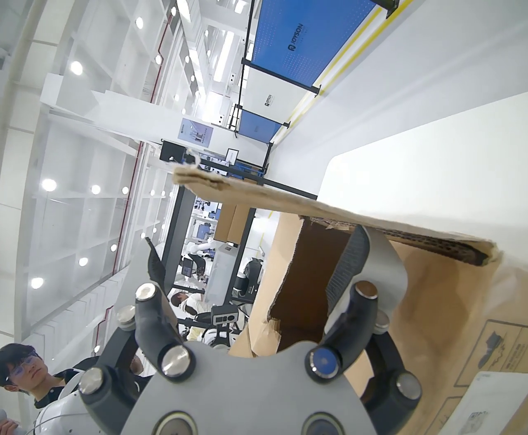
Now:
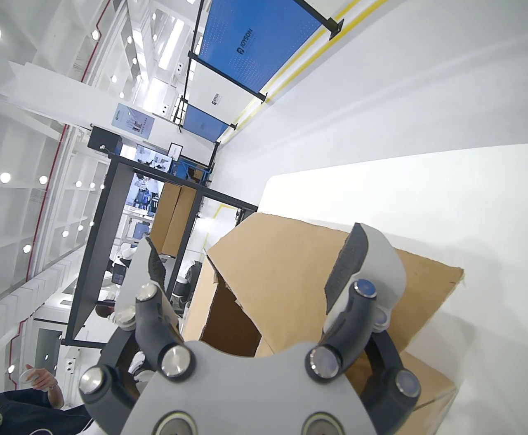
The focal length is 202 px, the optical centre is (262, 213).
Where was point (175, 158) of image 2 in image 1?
[232, 162]
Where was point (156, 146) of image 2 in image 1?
[215, 153]
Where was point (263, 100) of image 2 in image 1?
[317, 93]
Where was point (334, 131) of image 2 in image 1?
[400, 112]
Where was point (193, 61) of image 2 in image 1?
[246, 67]
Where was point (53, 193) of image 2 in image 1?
[133, 201]
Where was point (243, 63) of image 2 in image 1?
[294, 60]
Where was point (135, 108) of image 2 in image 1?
[196, 120]
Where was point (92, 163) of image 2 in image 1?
[163, 174]
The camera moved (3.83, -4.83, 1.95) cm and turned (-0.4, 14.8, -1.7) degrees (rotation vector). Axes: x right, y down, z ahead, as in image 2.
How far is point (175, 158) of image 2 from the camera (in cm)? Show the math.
Match in image 1: (232, 162)
Lens distortion: small
Without the rotation = (232, 162) rotated by (0.4, -14.8, 1.7) degrees = (177, 155)
Disparity in y = 155 - 158 = -3 px, too small to triangulate
Estimated depth: about 317.6 cm
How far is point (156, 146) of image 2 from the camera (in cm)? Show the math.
Match in image 1: (215, 153)
Lens distortion: small
Without the rotation = (215, 153) rotated by (0.4, -14.8, 1.7) degrees = (157, 143)
Disparity in y = 143 - 146 = -3 px, too small to triangulate
Estimated depth: about 318.8 cm
